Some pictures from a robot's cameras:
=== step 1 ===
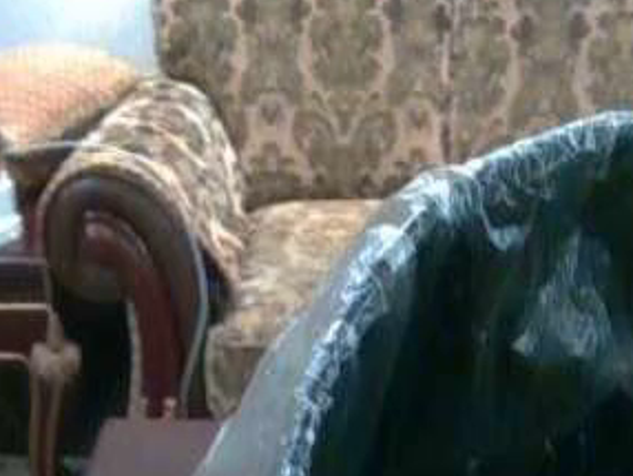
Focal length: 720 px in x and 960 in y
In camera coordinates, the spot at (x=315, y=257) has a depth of 1.57m.
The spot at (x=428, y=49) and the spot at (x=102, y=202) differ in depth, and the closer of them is the spot at (x=102, y=202).
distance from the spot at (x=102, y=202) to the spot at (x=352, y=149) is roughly 0.73m
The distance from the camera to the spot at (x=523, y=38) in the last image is 1.87m.
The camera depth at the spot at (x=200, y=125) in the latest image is 1.74m.
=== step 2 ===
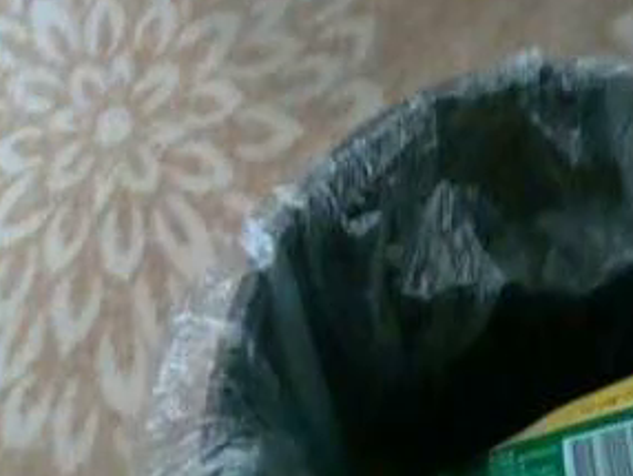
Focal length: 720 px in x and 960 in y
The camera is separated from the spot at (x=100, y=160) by 0.66m.
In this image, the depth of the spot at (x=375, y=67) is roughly 0.68m.
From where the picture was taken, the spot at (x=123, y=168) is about 0.66m away.
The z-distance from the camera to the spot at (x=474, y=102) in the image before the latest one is 1.88m.
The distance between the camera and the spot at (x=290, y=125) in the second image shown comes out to 0.66m.
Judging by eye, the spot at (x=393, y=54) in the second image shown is 0.69m from the camera.
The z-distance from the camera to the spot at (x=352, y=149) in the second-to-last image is 1.87m.
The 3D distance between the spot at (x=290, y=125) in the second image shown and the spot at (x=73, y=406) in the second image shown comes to 0.27m.
